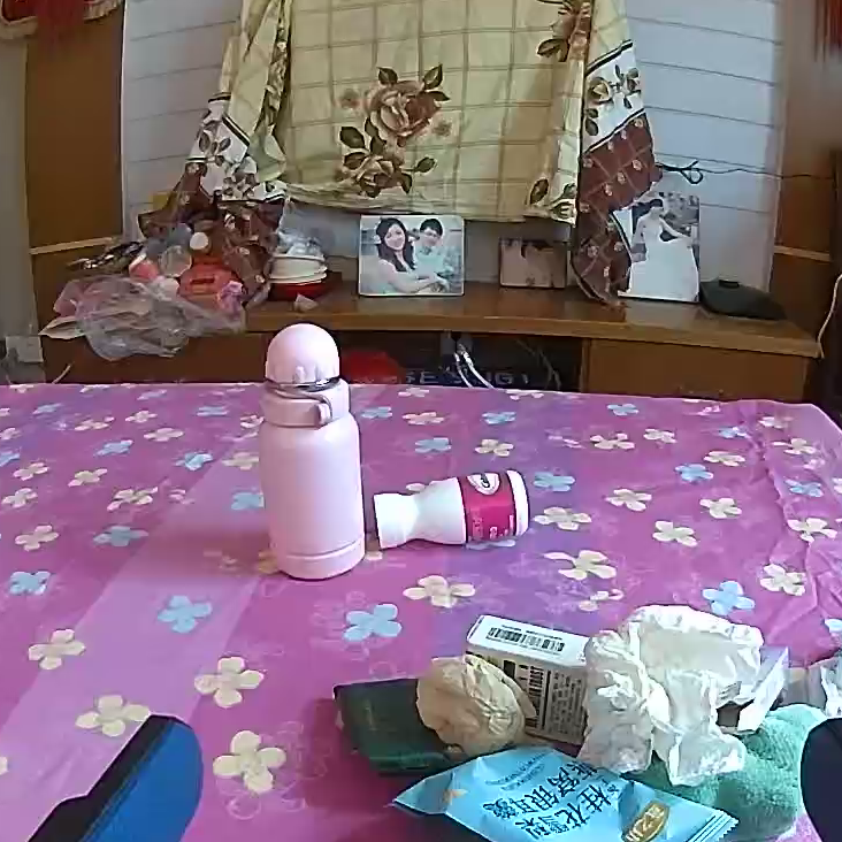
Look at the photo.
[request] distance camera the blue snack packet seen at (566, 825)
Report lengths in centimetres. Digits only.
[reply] 25.7
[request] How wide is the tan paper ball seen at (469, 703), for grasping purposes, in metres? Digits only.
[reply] 0.052
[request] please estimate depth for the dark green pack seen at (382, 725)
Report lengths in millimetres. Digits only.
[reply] 325
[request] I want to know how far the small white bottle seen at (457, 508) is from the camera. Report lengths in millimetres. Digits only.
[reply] 499
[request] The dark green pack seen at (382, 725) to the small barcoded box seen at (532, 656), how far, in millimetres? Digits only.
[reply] 79
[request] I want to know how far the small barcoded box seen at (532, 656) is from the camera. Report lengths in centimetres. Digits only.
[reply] 33.4
